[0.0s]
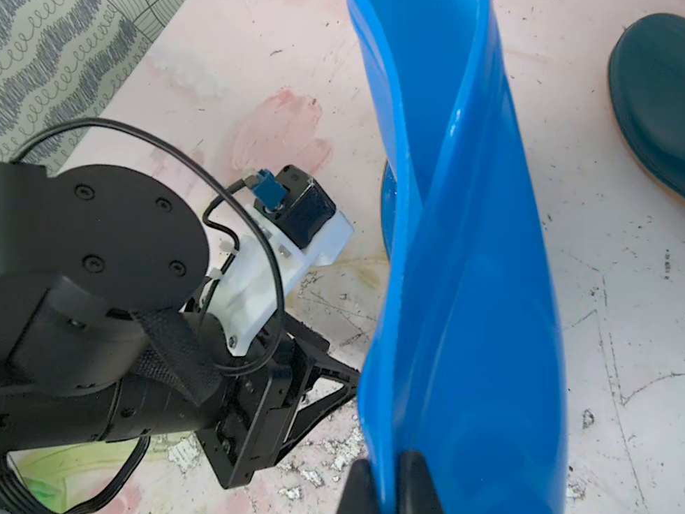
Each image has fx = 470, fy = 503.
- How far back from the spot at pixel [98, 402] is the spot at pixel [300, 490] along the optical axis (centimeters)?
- 15.3 cm
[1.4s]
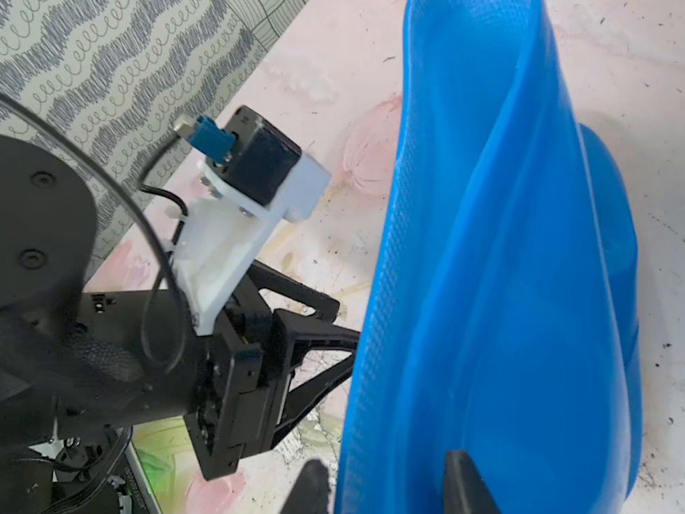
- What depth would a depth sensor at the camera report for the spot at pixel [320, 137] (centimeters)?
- 50.3 cm
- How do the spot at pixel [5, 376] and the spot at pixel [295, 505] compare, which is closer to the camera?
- the spot at pixel [295, 505]
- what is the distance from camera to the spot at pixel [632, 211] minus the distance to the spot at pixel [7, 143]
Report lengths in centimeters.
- 16.9 cm
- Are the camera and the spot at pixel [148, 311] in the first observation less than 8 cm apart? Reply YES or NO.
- NO
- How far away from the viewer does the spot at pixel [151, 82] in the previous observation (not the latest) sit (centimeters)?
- 55.4 cm
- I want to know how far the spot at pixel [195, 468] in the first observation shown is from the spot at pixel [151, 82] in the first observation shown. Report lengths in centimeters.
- 39.4 cm
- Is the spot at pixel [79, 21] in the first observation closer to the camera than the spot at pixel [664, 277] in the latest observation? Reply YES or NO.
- NO
